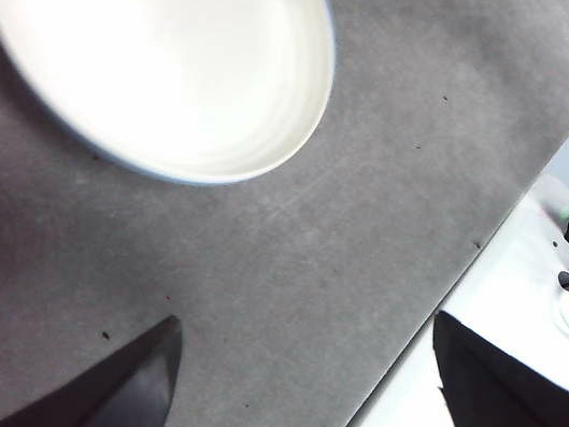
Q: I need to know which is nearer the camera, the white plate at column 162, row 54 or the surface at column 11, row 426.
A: The surface at column 11, row 426.
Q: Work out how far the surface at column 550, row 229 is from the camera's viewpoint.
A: 483 mm.
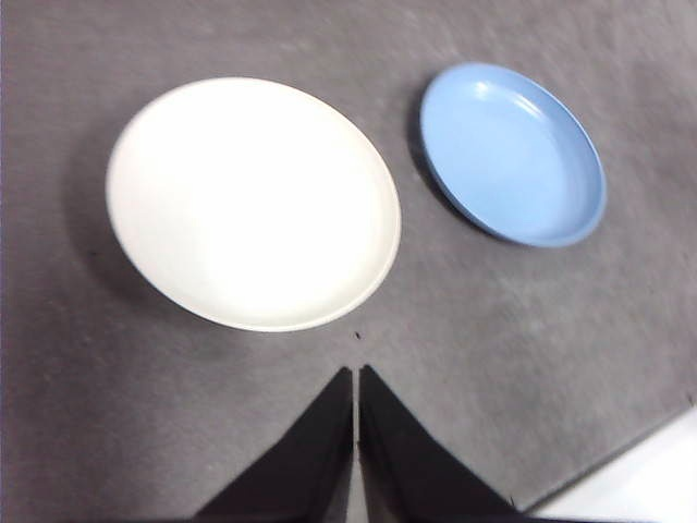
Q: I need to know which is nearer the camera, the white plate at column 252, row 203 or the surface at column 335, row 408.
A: The surface at column 335, row 408.
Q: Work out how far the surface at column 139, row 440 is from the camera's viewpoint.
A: 283 mm.
